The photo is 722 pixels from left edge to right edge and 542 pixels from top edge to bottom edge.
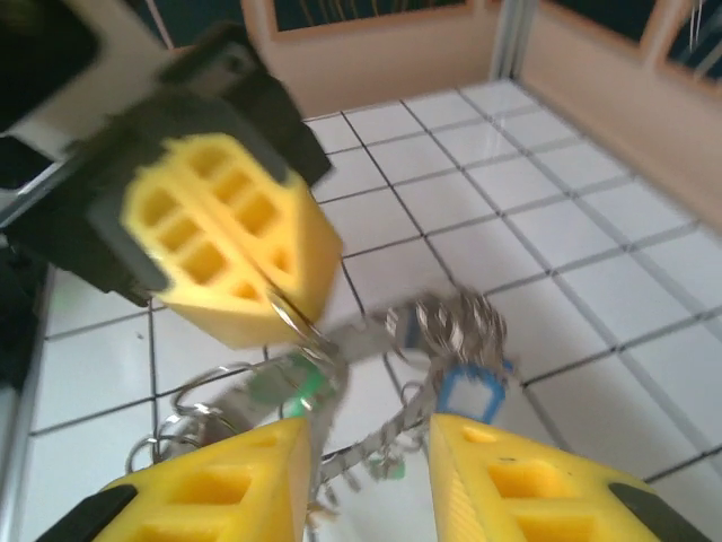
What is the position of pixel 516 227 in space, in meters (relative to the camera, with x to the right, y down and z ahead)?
(0.178, -0.055, 0.510)

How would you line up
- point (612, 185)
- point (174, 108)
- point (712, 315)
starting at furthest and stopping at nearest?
point (612, 185) > point (712, 315) > point (174, 108)

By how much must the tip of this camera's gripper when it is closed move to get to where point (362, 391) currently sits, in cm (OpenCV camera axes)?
(0.0, 6.4, 28.7)

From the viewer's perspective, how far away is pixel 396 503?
32.0cm

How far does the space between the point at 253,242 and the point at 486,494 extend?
0.266 feet

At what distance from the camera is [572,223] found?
1.677 feet

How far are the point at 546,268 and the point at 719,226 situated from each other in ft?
0.72

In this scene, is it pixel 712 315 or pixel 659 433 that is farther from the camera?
pixel 712 315

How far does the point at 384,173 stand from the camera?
588mm

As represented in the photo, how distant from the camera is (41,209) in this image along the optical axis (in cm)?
13.5

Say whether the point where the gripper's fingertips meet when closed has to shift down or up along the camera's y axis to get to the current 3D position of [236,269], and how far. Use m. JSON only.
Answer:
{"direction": "up", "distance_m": 0.036}

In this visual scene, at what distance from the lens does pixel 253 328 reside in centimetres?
11.8

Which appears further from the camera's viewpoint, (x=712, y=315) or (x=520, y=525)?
(x=712, y=315)

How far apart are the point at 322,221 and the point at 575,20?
2.328ft

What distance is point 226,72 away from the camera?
154 millimetres

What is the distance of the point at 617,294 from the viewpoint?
0.44 meters

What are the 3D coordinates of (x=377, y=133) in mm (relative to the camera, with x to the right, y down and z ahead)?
(24, -208, 652)

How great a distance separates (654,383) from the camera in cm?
37.5

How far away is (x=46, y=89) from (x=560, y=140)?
25.14 inches

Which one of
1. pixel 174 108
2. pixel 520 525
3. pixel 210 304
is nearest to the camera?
pixel 520 525

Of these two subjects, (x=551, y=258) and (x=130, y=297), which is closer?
(x=130, y=297)

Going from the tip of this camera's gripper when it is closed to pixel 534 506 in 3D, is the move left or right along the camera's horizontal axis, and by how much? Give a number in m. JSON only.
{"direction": "right", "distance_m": 0.021}

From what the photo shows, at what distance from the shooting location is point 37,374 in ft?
1.31

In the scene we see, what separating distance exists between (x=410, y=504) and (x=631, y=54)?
0.61 m

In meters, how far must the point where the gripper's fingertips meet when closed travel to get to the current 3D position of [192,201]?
0.08

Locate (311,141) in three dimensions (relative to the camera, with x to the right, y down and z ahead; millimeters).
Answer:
(-20, -54, 179)

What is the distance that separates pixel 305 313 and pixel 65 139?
103 mm
